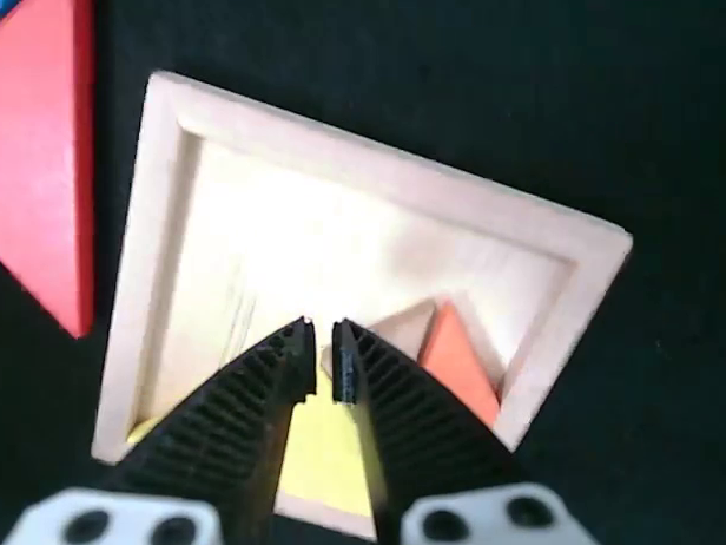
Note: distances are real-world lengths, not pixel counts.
What distance is there between the spot at [457, 54] and the spot at [507, 99]? Tell me briefly.
About 16 mm.
Out of the spot at [213, 463] and the spot at [367, 120], which one is the farther away? Answer in a sentence.
The spot at [367, 120] is the farther one.
depth from camera for the spot at [499, 168]
Tell me briefly.
Roughly 134 mm.
Determine whether the spot at [622, 441] is positioned at a distance of less than 330 mm from the camera.
yes
